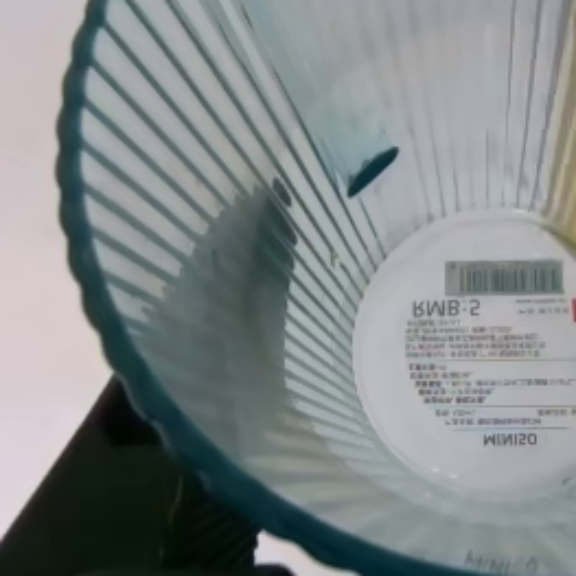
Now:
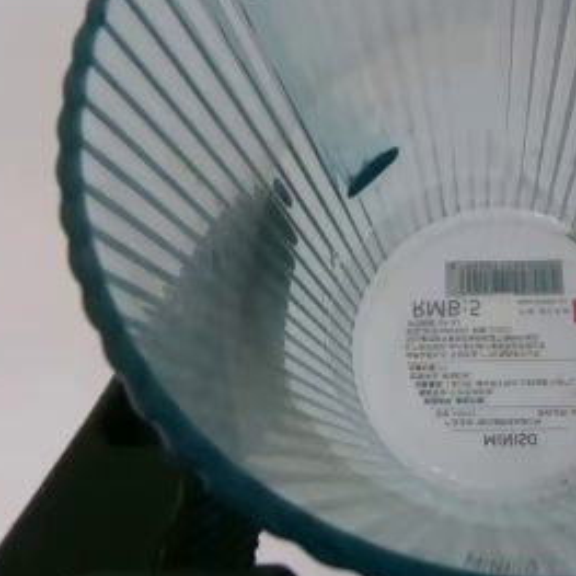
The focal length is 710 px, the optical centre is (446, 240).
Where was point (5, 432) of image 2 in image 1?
out of view
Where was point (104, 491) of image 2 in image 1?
on the gripper
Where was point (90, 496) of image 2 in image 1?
on the gripper
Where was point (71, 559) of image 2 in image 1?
on the gripper
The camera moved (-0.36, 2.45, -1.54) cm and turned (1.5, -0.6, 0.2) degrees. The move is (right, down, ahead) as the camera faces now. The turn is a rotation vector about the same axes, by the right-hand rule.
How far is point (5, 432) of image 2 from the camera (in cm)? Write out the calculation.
In image 1: out of view, so can't triangulate
Depth: about 26.4 cm
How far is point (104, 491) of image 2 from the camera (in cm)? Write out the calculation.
In image 1: it moves with the camera, so can't triangulate
Depth: about 7.3 cm
